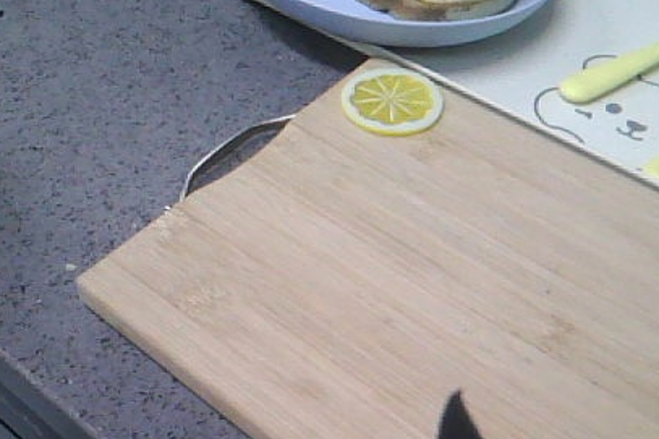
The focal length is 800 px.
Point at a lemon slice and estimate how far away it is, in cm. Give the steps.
Position in the image: (392, 101)
Edges: (342, 101), (442, 101)
Apparent size = 442 - 342 = 100 px
Actual size ~ 5.7 cm
Distance = focal length * actual size / apparent size = 800 * 5.7 / 100 = 45.6 cm
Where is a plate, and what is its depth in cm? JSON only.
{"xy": [339, 15], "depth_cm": 47.0}
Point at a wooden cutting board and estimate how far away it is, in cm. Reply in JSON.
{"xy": [357, 277], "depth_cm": 37.6}
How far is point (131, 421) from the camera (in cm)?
34.2
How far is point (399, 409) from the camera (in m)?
0.332
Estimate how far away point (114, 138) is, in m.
0.460
